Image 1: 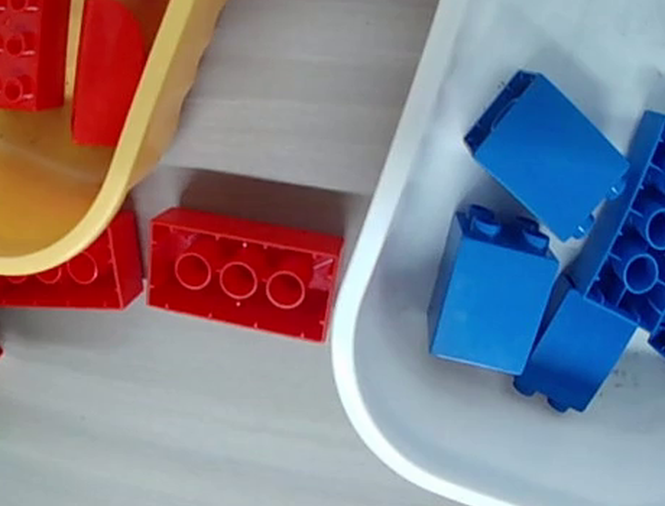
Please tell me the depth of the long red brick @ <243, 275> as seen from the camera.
8.0 inches
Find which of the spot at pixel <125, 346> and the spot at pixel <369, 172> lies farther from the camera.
the spot at pixel <125, 346>
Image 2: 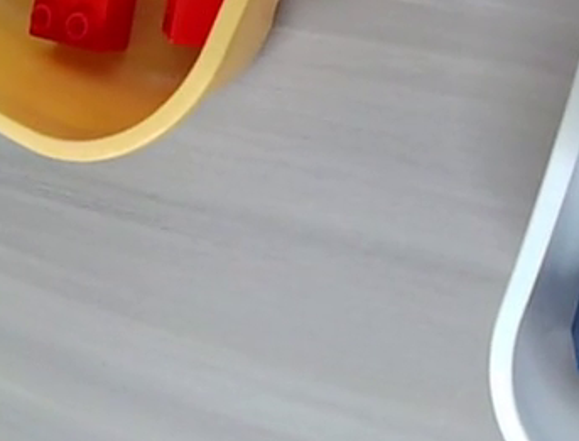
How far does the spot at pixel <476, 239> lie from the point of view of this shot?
8.8 inches
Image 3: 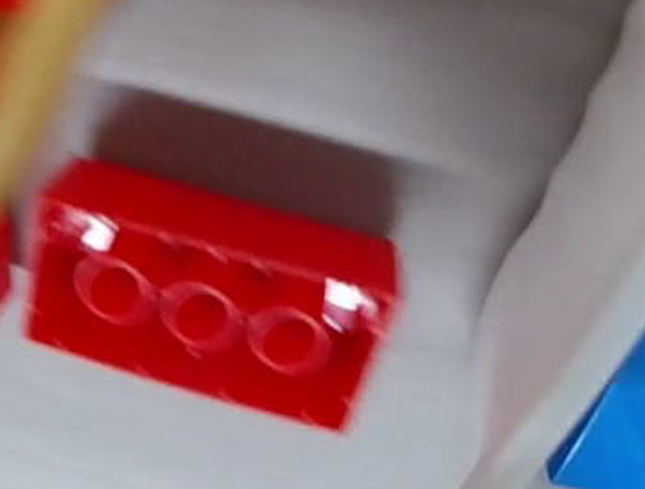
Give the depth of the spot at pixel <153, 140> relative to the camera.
5.6 inches
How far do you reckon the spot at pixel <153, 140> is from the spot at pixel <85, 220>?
0.9 inches
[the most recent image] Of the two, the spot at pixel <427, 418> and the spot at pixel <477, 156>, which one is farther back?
the spot at pixel <427, 418>
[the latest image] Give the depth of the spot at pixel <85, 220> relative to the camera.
5.0 inches
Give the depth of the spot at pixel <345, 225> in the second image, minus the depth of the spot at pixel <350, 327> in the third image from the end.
3.4 inches
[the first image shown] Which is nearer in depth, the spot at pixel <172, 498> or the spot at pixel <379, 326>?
the spot at pixel <379, 326>
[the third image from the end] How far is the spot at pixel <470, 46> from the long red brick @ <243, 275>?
4.2 inches
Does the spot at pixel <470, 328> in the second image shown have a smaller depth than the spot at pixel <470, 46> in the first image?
no
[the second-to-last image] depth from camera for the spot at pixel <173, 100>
6.8 inches
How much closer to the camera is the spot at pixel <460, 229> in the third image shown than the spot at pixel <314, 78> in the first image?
2.1 inches
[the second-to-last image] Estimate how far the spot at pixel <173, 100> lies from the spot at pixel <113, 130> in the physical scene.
1.1 inches
